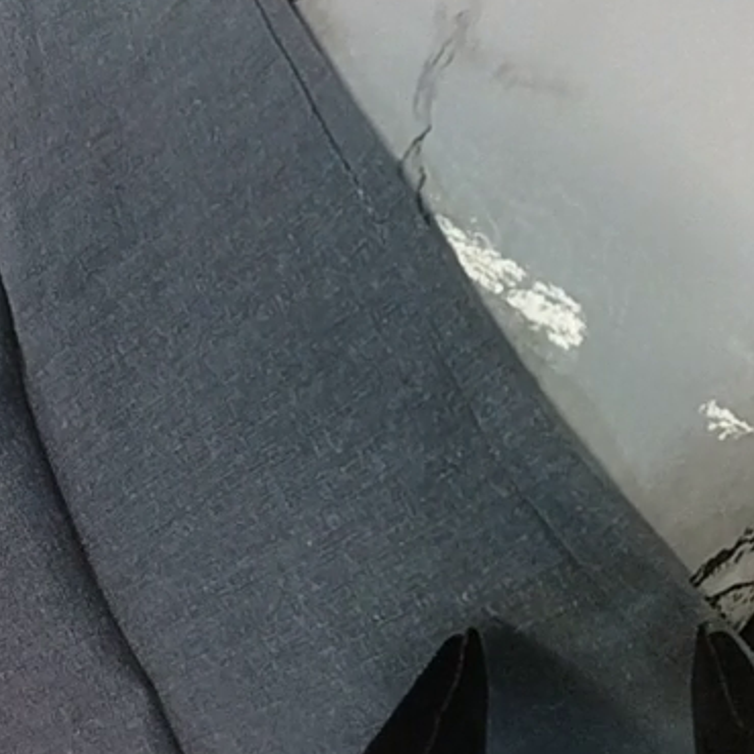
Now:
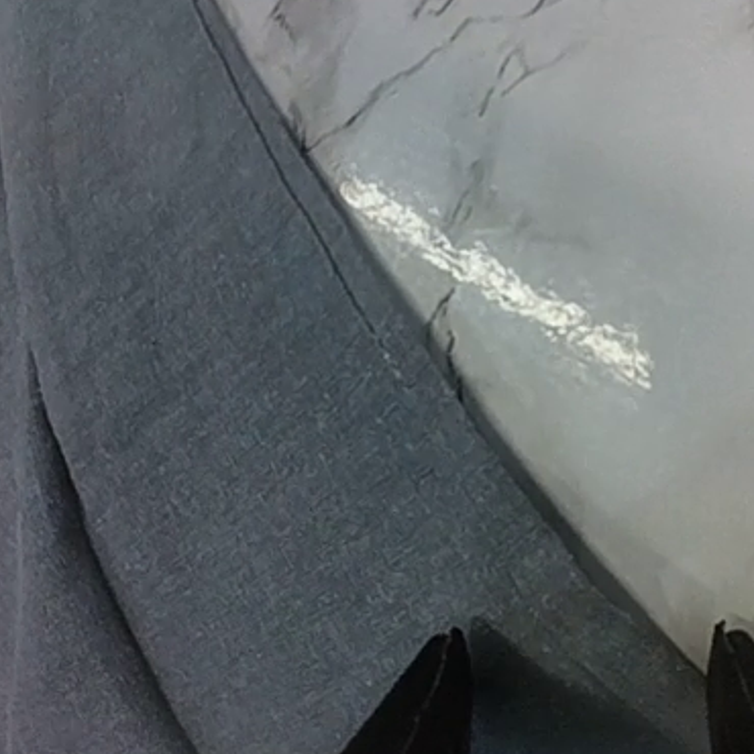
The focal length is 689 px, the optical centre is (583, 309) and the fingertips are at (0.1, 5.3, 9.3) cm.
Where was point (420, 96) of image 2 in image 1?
out of view
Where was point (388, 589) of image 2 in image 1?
[337, 438]
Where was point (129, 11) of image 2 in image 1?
out of view
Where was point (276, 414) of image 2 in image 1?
[235, 256]
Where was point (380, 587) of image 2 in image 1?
[328, 436]
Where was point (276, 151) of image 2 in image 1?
[263, 1]
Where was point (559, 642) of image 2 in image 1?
[518, 485]
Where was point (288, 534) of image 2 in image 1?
[235, 382]
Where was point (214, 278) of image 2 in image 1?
[187, 123]
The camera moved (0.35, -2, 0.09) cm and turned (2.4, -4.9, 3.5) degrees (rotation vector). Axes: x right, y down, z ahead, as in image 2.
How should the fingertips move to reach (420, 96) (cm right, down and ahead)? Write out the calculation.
In image 1: out of view, so can't triangulate
Depth by eye: about 11.2 cm
Right of the camera: about -2.8 cm
Down from the camera: about -3.6 cm
From the fingertips = (right, down, depth) - fingertips = (-2.8, -3.6, 11.2) - (0.1, 5.3, 9.3) = (-2.9, -8.9, 1.9) cm
Would closing now pinch that exact spot? no
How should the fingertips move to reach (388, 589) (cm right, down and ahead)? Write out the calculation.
In image 1: (337, 438)
Lens distortion: too large to triangulate
Depth by eye: about 10.4 cm
Right of the camera: about -3.2 cm
Down from the camera: about 4.6 cm
From the fingertips = (right, down, depth) - fingertips = (-3.2, 4.6, 10.4) - (0.1, 5.3, 9.3) = (-3.3, -0.7, 1.1) cm
Would closing now pinch that exact spot? maybe
